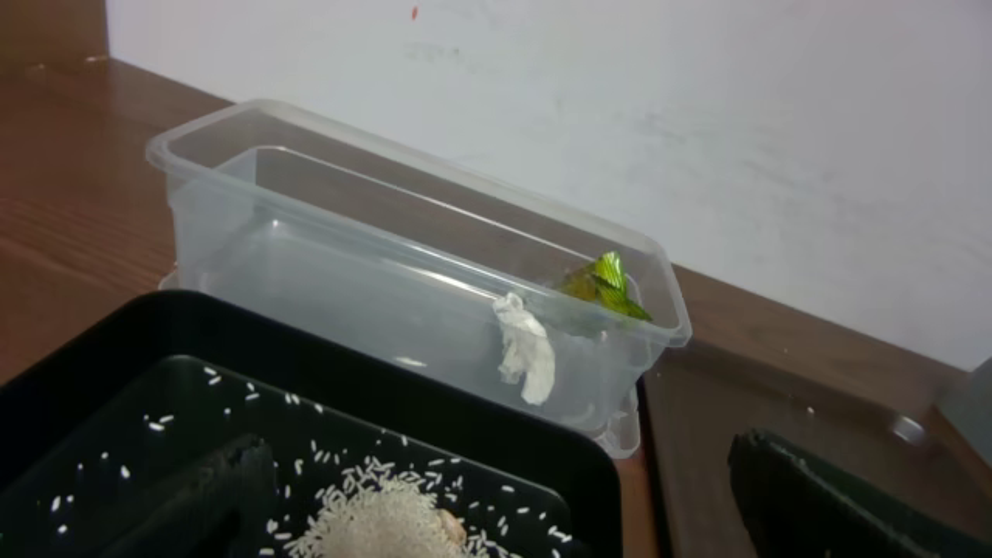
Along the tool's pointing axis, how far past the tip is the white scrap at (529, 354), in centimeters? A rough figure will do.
18 cm or so.
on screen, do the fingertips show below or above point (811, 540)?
In the frame, the fingertips are above point (811, 540).
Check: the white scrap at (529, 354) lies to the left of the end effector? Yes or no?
no
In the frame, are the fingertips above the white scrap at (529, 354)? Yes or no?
No.
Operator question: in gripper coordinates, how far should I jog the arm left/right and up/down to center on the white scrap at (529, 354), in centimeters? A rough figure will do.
Go 2 cm to the right and 10 cm down.
